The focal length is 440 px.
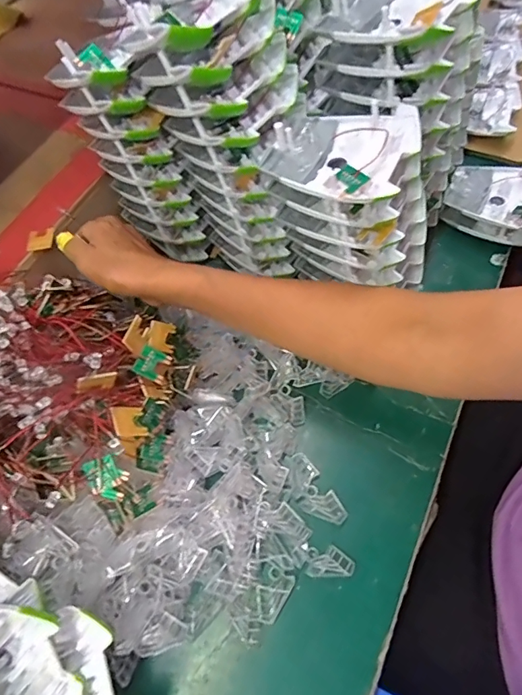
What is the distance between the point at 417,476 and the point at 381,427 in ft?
0.172

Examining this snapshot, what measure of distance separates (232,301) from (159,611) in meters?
0.247

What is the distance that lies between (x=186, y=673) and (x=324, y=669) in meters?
0.106

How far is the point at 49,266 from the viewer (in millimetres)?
436

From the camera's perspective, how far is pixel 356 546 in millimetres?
372

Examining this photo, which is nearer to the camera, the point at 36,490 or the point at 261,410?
the point at 36,490

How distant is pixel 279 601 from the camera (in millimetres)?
356

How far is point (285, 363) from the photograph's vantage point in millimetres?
439

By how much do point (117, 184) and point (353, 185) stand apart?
27.9 centimetres

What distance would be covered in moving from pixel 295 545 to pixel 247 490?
0.202ft

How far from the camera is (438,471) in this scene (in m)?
0.397

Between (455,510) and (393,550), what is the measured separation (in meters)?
0.222

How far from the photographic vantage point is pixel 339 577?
0.363 m

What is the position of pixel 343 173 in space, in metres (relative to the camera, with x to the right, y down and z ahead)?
(0.060, -0.126, 0.319)

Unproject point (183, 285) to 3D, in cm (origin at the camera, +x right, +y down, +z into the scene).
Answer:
(-6.3, -5.0, 36.0)

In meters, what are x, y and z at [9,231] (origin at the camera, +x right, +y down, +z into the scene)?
(-0.254, -0.117, 0.448)

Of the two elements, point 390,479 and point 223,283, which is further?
point 390,479

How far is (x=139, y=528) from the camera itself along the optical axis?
354 millimetres

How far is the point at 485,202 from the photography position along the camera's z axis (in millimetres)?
500

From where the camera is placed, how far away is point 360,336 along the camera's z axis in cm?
32.9
